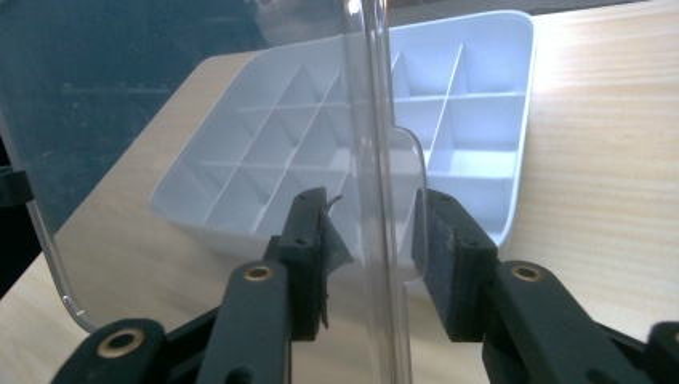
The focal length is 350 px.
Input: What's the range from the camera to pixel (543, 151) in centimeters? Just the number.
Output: 28.8
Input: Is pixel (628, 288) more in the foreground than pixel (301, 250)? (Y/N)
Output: N
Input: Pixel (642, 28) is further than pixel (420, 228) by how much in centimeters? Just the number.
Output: 22.6
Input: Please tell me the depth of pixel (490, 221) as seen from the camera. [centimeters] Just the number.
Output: 23.7
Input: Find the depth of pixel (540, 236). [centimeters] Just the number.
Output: 25.2
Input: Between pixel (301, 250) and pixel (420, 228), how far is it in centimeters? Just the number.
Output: 3.4
